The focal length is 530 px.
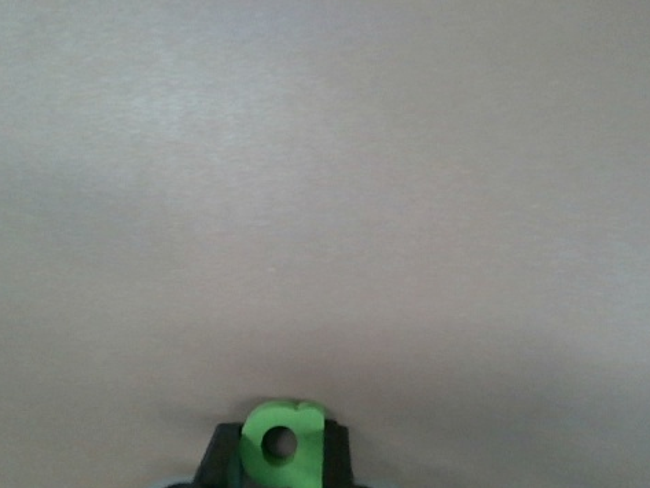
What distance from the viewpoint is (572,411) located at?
0.511ft

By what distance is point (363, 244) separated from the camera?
16.0 centimetres

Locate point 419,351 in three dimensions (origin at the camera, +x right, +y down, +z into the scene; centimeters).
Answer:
(2.8, 3.2, 15.8)

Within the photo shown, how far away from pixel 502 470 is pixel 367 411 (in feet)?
0.14

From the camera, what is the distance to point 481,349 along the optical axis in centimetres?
15.7

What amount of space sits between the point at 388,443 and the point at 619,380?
0.07m

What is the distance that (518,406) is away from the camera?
0.16 m

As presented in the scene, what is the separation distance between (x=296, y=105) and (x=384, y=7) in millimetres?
39

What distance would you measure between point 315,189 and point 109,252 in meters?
0.07

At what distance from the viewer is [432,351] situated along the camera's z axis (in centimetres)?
15.8

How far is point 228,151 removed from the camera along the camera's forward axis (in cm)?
16.3

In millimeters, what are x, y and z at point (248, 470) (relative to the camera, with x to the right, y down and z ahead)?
(-22, 64, 147)

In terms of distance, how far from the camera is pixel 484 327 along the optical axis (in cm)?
15.8

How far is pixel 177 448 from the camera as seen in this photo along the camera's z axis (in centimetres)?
16.1

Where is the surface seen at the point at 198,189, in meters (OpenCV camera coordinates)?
(-0.039, -0.017, 0.163)

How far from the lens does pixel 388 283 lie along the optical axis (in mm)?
159

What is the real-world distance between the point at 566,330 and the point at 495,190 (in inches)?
1.83

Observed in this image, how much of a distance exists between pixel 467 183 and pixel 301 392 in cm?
8.0
